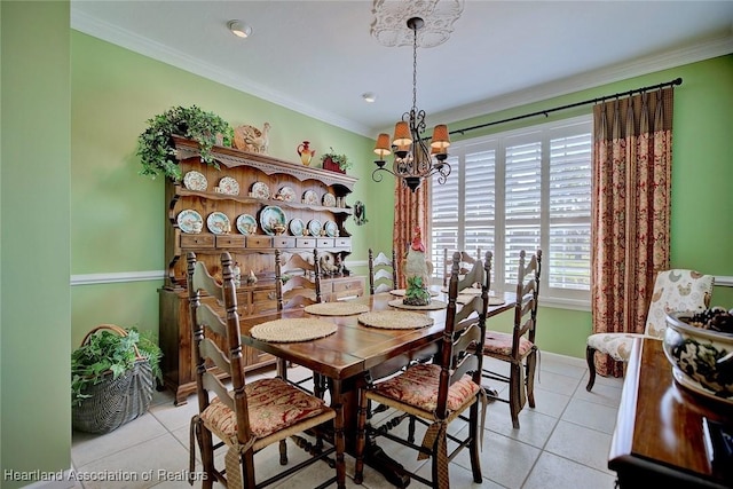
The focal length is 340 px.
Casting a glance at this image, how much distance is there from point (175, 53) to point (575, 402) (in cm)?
436

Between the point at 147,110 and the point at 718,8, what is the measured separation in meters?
4.33

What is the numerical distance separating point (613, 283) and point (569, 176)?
1.11 m

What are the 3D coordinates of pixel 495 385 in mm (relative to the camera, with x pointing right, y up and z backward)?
(1131, -1236, -2945)

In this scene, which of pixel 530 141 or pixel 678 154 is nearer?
pixel 678 154

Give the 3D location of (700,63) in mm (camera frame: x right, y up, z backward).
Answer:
(2798, 1516, -2812)

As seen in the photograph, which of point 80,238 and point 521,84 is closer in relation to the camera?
point 80,238

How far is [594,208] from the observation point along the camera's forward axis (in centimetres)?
319

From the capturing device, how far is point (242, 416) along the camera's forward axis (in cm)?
129

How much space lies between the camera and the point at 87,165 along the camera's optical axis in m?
2.50

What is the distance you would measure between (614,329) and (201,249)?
3749 mm

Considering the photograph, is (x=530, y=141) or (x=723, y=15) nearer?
(x=723, y=15)

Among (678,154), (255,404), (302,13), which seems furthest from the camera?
(678,154)

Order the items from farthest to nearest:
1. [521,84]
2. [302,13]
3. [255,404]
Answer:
[521,84], [302,13], [255,404]

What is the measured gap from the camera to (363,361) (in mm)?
1313

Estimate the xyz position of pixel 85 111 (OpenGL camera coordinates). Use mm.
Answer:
(-2086, 986, -2490)

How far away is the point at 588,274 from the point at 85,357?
4.20m

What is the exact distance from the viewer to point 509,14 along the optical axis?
2381 millimetres

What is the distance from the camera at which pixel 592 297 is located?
3211mm

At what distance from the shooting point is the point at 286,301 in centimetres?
237

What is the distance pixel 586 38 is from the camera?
268 cm

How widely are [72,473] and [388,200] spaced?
404 cm

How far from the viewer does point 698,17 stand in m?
2.43
